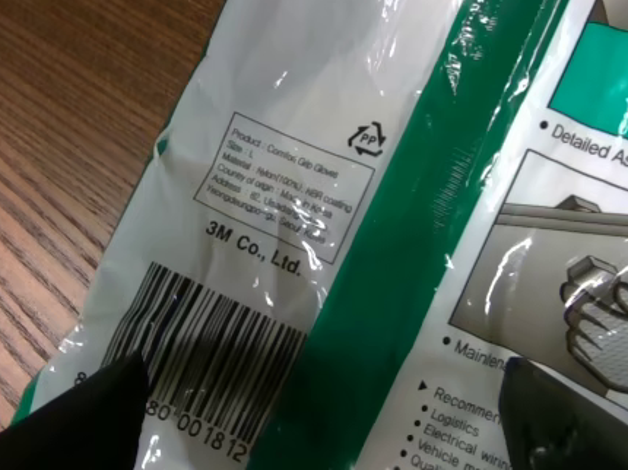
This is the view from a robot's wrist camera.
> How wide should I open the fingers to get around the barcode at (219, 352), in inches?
1.1in.
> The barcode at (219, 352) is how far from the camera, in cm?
10.3cm.
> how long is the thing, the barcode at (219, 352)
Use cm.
3.9cm.
